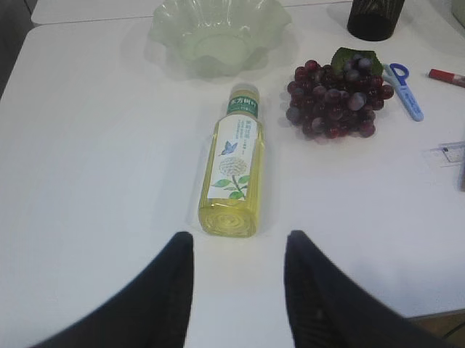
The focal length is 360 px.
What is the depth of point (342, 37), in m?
0.618
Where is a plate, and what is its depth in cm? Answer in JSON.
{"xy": [218, 36], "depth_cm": 61.8}
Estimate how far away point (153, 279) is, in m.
0.086
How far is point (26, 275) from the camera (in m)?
0.364
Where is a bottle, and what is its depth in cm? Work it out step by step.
Location: (235, 162)
Edges: (207, 158), (263, 163)
Apparent size = sqrt((263 - 207)^2 + (163 - 158)^2) = 56 px
Actual size ≈ 6.2 cm
Depth = focal length * actual size / apparent size = 360 * 6.2 / 56 = 39.9 cm
